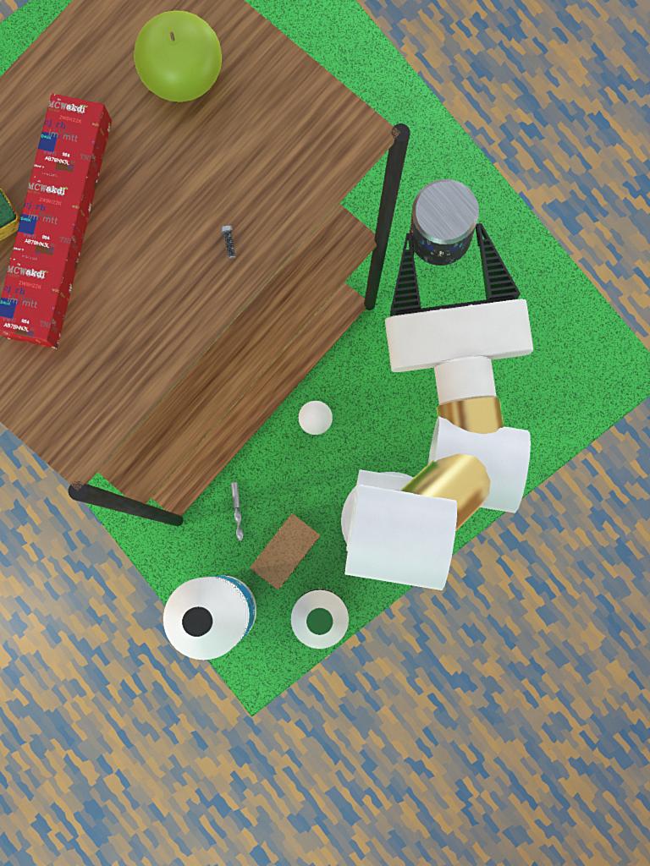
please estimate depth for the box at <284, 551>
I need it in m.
I'd estimate 1.52 meters.

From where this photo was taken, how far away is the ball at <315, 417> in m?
The camera is 1.52 meters from the ball at <315, 417>.

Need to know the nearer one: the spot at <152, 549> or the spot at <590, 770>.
Looks like the spot at <152, 549>.

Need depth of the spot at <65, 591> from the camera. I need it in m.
Depth: 2.32 meters.

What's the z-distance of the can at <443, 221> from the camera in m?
Maybe 1.34 meters.

